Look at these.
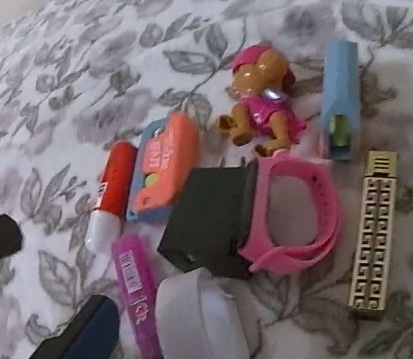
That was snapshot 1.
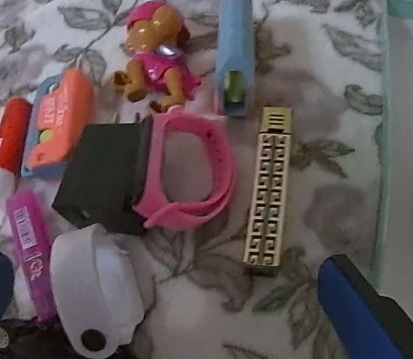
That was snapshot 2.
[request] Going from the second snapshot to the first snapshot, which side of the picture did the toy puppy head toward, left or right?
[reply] right
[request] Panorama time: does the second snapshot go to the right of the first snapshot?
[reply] yes
